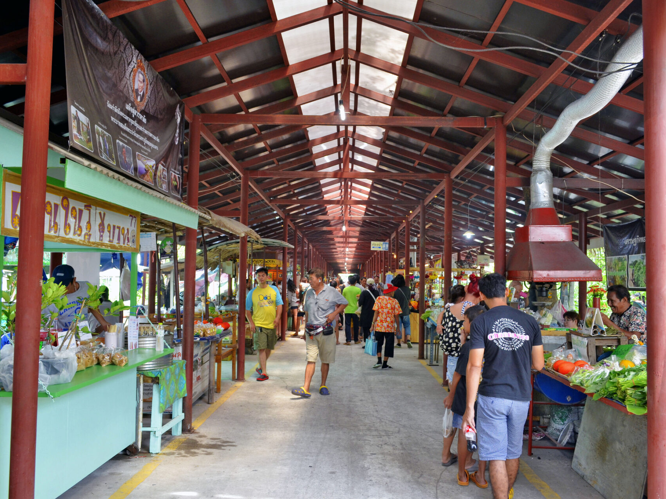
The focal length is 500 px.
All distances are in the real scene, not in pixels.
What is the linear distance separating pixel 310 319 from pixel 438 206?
391 inches

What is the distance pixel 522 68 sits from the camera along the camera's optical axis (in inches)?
222

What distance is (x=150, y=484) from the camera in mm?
4204

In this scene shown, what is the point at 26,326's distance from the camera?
2.94 metres

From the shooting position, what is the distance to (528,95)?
5.96m

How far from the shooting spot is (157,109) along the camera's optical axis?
5403 millimetres

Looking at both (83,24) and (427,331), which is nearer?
(83,24)

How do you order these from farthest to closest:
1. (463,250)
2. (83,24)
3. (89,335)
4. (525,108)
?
1. (463,250)
2. (525,108)
3. (89,335)
4. (83,24)

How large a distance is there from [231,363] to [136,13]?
699 cm

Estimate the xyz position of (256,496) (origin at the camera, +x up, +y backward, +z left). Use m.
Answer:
(-1.98, -4.00, 0.61)

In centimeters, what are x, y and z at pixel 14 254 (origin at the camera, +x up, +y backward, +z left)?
(-9, -894, 570)

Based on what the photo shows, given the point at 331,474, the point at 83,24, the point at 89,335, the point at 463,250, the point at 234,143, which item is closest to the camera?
the point at 83,24

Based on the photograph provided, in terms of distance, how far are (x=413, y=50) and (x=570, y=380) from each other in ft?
14.4

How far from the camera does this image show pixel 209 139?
24.3 ft

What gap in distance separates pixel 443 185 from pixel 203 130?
5.60m

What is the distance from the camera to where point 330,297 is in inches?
292

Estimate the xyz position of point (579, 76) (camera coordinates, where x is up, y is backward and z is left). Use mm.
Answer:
(1966, -5692, -2796)

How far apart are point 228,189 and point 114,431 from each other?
9714mm

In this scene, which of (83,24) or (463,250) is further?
(463,250)

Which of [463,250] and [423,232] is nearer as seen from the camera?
[423,232]

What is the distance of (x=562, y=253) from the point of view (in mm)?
6231

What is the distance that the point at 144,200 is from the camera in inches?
161

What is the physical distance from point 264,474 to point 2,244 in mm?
2817
